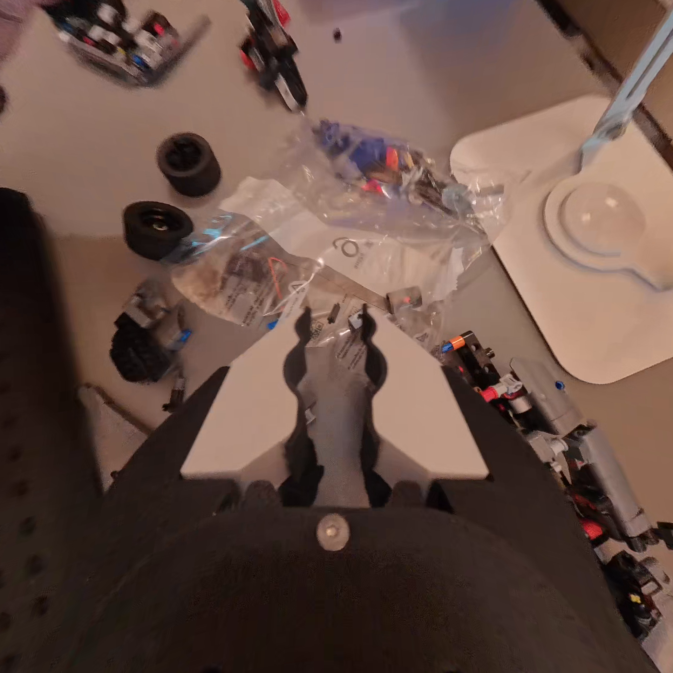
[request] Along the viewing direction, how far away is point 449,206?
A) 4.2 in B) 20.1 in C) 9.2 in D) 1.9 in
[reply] C)
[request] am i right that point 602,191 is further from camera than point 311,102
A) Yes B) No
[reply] B)
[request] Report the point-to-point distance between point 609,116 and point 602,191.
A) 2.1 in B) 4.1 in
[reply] A)
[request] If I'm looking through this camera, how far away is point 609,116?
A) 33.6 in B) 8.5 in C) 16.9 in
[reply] B)
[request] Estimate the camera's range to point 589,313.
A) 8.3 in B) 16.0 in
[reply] A)
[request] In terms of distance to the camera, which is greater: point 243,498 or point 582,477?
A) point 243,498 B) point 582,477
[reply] B)
